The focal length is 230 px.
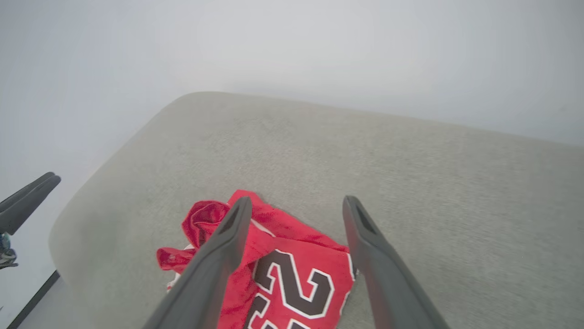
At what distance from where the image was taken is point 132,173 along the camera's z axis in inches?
19.47

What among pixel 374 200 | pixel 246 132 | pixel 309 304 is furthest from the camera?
pixel 246 132

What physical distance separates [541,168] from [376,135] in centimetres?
21.2

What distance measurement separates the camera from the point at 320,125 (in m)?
0.422

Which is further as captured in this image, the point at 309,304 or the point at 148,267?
the point at 148,267

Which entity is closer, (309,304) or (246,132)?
(309,304)

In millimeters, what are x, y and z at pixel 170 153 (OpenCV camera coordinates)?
(-272, -21, 501)

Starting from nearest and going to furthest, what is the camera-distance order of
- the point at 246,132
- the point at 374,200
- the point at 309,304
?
the point at 309,304 → the point at 374,200 → the point at 246,132

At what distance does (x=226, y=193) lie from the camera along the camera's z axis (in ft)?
1.237

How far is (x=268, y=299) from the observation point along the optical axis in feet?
0.706

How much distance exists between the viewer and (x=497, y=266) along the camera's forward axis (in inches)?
8.60

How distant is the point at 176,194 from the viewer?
411 mm

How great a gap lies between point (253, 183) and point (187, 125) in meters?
0.303

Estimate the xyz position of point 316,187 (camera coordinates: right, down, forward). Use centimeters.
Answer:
(3.8, 3.6, 33.1)

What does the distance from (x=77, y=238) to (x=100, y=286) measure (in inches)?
5.72

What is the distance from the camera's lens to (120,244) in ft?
1.260

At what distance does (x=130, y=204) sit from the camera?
1.417ft

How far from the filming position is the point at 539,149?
0.956 ft

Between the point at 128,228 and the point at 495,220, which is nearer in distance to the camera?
the point at 495,220

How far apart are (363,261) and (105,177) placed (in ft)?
2.102

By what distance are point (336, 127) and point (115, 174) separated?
0.513 meters

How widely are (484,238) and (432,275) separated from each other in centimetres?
7.3

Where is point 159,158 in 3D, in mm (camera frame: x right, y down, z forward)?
(-295, -10, 500)
